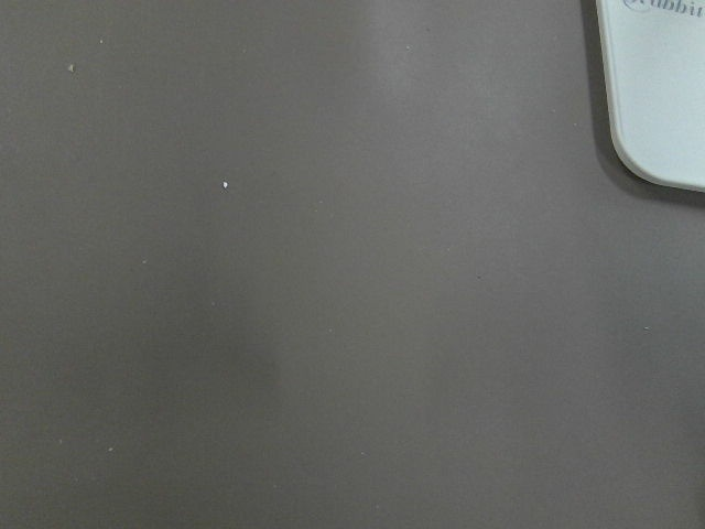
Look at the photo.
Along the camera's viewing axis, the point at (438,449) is 10.6 in out.
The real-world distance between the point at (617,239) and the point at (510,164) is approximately 3.3 in.
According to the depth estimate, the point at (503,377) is 11.3 in from the camera.
